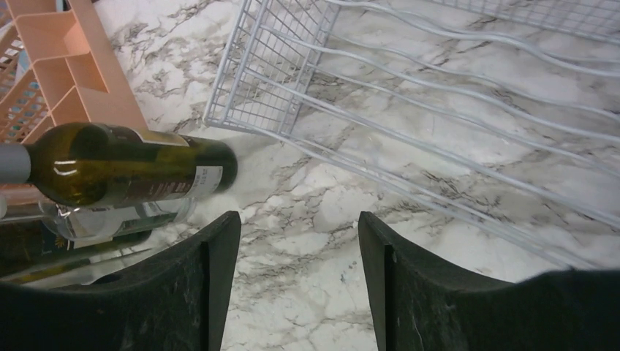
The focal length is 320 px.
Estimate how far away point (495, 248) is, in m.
0.311
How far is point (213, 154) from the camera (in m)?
0.371
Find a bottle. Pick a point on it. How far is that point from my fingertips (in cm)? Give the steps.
Where the fingertips would meet: at (300, 218), depth: about 14.9 cm
Bottle: at (96, 164), depth: about 24.8 cm
Ahead = object depth - fingertip depth = 24.8 - 14.9 = 9.9 cm
Right of the fingertips: about -16.5 cm
Down from the fingertips: about -2.9 cm
Distance = sqrt(ahead^2 + right^2 + down^2) = sqrt(9.9^2 + (-16.5)^2 + (-2.9)^2) = 19.5 cm
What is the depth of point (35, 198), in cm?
30.1
